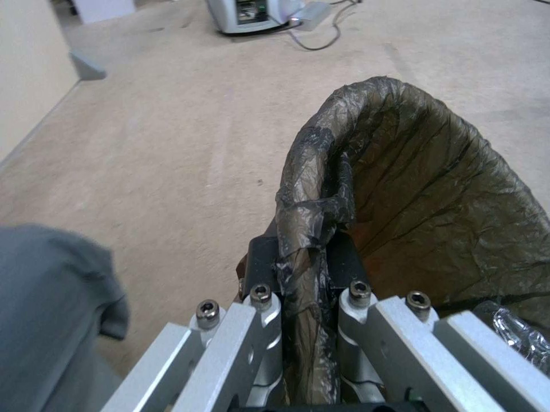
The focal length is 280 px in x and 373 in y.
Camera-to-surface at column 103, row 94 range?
125.0 cm
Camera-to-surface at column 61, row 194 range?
85.4 cm
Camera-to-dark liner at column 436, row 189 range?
19.7 cm
